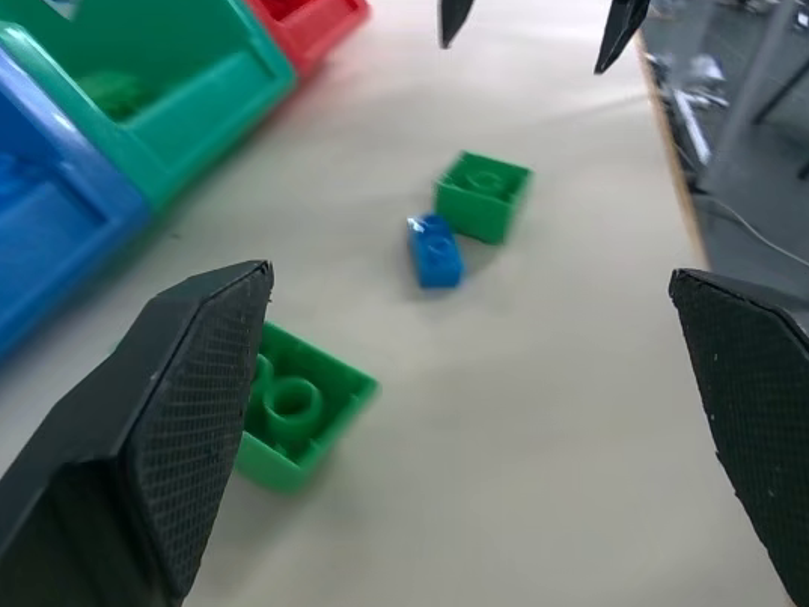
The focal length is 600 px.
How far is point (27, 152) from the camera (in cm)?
17.8
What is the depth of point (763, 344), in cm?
7.6
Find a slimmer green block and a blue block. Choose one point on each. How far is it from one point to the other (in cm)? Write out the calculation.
Slimmer green block: at (308, 395), depth ≈ 15.0 cm
Blue block: at (436, 253), depth ≈ 21.8 cm
Difference across the image ≈ 4.8 cm
Depth difference = 21.8 − 15.0 = 6.8 cm
Straight-line distance = √(difference across the image² + depth difference²) = √(4.8² + 6.8²) = 8.3 cm
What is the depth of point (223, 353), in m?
0.080
